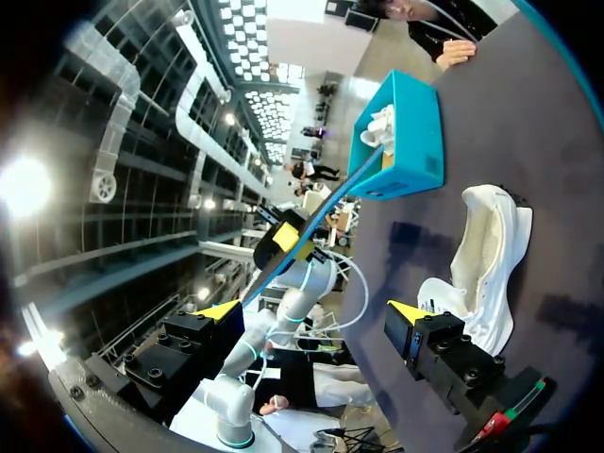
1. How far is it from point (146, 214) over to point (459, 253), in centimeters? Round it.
559
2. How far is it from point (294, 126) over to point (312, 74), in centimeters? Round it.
222
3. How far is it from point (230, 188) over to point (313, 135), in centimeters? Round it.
386
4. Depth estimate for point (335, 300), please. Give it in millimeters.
3827
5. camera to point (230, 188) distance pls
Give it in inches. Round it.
290
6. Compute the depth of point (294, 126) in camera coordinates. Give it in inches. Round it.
267
